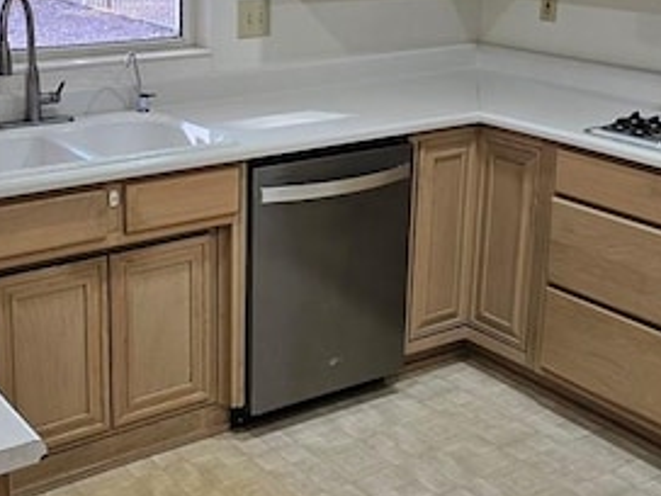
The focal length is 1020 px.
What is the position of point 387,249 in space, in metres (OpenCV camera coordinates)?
(0.16, 0.00, 3.07)

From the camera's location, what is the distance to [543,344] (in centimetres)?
318

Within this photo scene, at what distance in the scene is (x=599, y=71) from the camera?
11.5 feet

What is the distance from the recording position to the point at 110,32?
10.2 feet

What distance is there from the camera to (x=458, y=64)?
12.7 feet

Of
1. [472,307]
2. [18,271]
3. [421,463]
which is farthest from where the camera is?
[472,307]

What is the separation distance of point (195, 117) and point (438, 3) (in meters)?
1.21

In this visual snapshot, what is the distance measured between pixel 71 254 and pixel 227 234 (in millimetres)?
455

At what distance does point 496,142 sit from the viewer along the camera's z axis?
318cm

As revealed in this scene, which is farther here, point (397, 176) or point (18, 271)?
point (397, 176)

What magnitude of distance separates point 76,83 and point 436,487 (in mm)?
1520

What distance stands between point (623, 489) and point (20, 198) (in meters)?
1.73

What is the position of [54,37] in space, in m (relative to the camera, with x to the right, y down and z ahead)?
(-0.83, -0.63, 2.97)

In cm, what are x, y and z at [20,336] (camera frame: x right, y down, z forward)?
(-76, 22, 248)

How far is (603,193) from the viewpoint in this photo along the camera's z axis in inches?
113

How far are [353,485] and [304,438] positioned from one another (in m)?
0.27

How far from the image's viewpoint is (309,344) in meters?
2.98

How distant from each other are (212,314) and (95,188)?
566 millimetres

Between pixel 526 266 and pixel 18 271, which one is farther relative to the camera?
pixel 526 266

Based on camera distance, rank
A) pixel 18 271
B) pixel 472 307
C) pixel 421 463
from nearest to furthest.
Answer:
pixel 18 271 → pixel 421 463 → pixel 472 307

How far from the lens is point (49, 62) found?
292 cm

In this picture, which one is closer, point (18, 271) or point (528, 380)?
point (18, 271)

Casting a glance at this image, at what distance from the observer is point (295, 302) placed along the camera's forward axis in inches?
115
